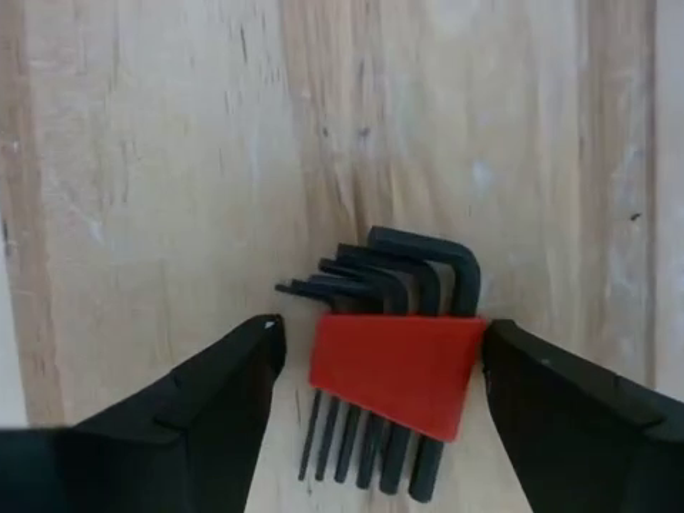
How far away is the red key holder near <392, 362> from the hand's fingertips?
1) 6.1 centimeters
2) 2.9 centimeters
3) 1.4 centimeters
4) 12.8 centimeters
3
